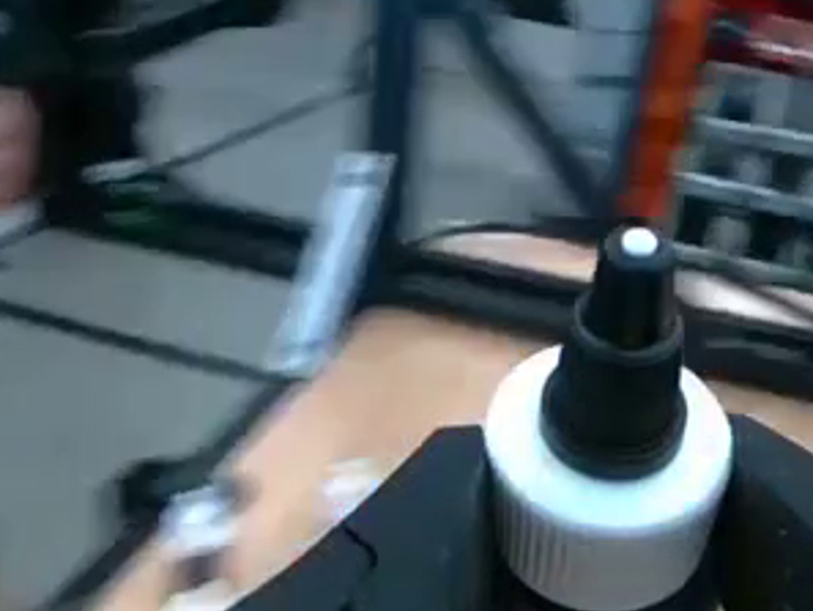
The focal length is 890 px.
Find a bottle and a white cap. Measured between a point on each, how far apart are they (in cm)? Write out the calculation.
Bottle: pixel (609, 442), depth: about 8.9 cm
White cap: pixel (603, 538), depth: about 8.8 cm
Difference in the image plane: about 0.9 cm
Depth difference = 8.9 - 8.8 = 0.1 cm
Distance = sqrt(difference in the image plane^2 + depth difference^2) = sqrt(0.9^2 + 0.1^2) = 0.9 cm
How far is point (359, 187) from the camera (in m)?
0.572
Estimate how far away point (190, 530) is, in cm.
35.9
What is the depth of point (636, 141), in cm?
248.2
